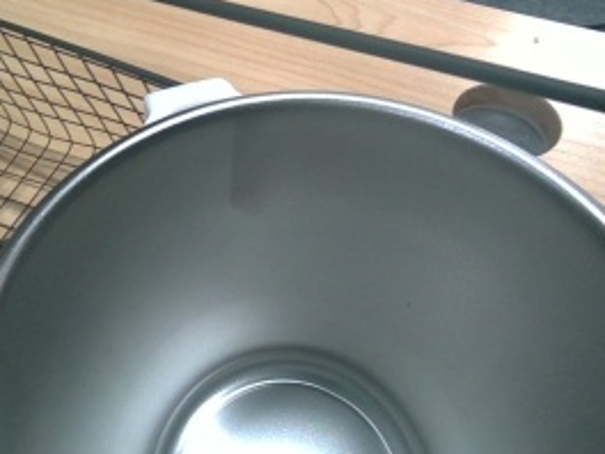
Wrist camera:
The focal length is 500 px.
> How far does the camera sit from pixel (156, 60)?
about 0.276 metres
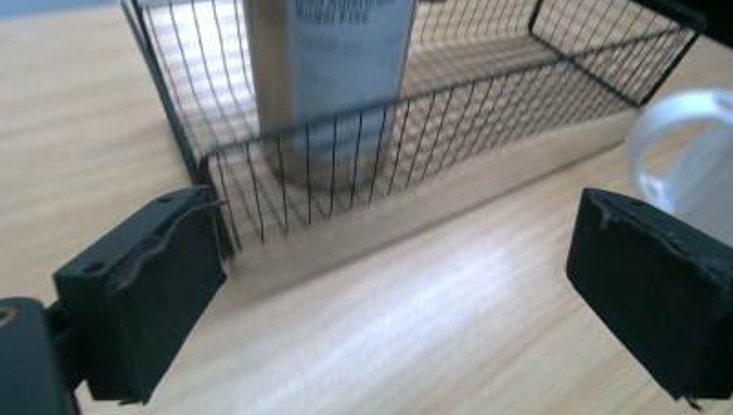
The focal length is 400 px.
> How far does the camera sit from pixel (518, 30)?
about 0.423 metres
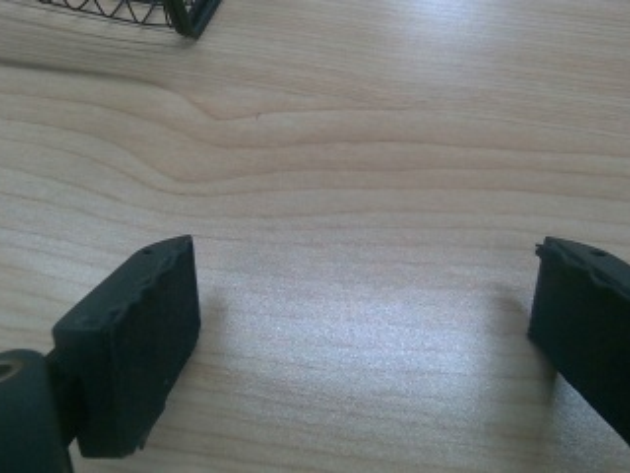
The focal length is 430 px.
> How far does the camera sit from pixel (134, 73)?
about 0.149 metres
